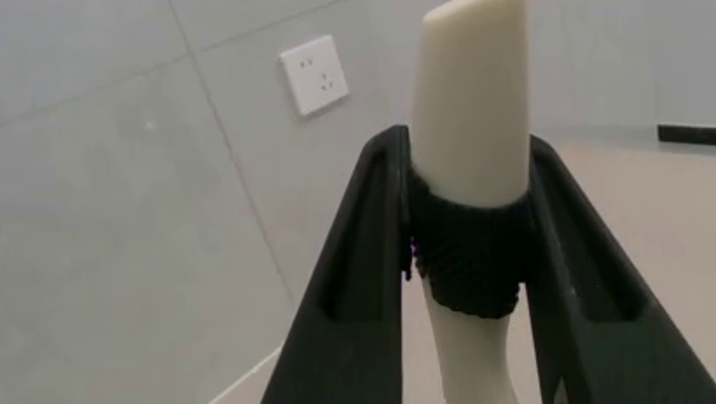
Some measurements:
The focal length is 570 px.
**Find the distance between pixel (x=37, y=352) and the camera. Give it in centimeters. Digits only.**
61.3

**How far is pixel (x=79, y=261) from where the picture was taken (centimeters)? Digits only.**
62.6

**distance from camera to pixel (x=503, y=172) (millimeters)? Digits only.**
91

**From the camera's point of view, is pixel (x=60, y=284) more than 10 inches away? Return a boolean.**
True

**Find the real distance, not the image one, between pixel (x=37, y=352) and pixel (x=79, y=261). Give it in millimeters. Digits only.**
97

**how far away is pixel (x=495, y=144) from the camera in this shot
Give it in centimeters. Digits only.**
8.9

